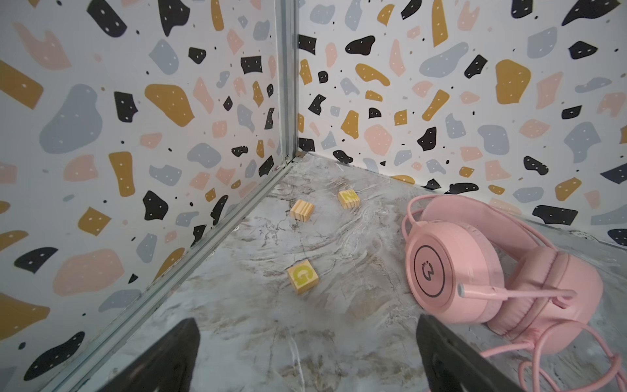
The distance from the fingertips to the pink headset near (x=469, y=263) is nineteen centimetres.
